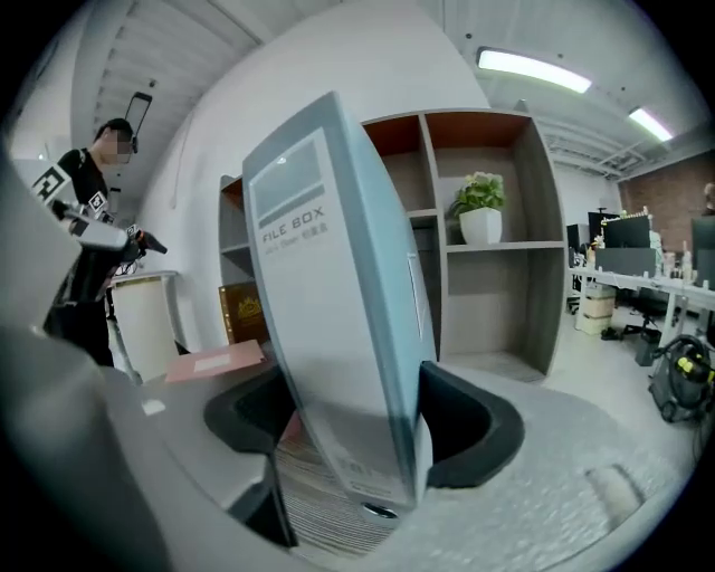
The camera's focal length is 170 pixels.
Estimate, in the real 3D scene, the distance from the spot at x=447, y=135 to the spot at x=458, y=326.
about 46.8 centimeters

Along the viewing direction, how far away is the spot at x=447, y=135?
about 29.4 centimeters

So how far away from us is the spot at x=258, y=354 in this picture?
about 36.0 centimeters

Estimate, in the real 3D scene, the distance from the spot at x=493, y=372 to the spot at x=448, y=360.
about 11.1 centimeters

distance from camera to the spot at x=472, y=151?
about 32.3 centimeters

